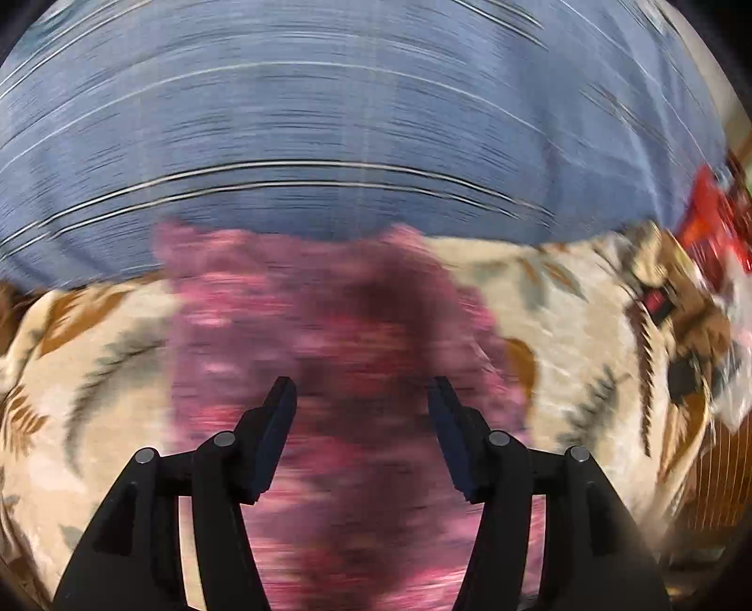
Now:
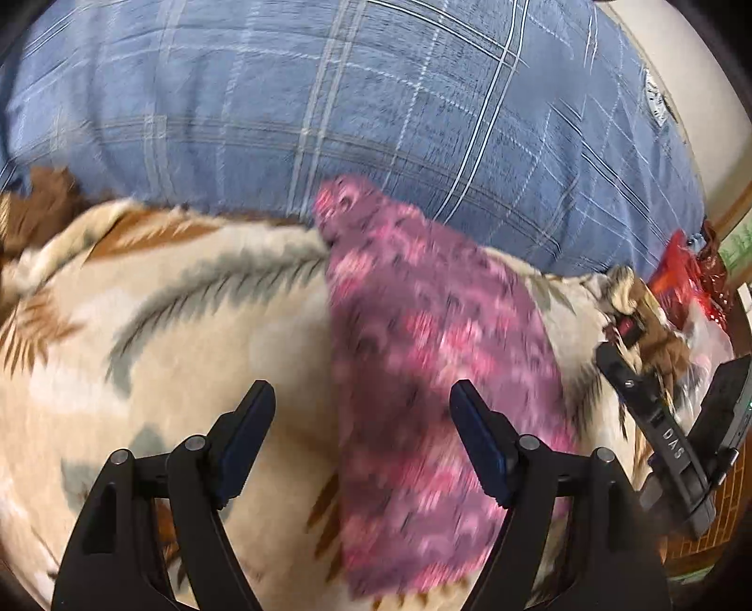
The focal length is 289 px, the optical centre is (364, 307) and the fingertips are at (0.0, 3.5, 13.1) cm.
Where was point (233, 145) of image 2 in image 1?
[95, 222]
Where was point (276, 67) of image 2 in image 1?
[94, 129]
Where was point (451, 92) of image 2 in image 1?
[302, 49]
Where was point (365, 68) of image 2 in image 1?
[175, 78]
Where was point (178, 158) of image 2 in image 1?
[65, 248]
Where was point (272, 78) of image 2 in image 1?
[96, 142]
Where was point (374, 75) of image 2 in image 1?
[187, 81]
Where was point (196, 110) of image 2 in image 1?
[53, 204]
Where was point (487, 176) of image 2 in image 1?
[406, 146]
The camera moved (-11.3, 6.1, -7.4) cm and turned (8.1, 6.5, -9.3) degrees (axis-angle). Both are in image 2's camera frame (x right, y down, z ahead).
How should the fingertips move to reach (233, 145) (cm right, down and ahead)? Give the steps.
Match in image 1: (95, 222)
Lens distortion: too large to triangulate
Depth by eye ~ 21.8 cm
Right of the camera ~ -12.1 cm
Down from the camera ~ -15.1 cm
Offset = (right, down, depth) - fingertips = (-12.1, -15.1, 21.8) - (0.0, 3.5, 13.1) = (-12.1, -18.6, 8.7) cm
Between the fingers? no
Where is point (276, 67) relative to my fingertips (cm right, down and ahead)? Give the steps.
Match in image 1: (94, 129)
Lens distortion: too large to triangulate
Depth by eye ~ 17.6 cm
Right of the camera ~ -7.6 cm
Down from the camera ~ -20.7 cm
Offset = (right, down, depth) - fingertips = (-7.6, -20.7, 17.6) - (0.0, 3.5, 13.1) = (-7.6, -24.2, 4.5) cm
Between the fingers? no
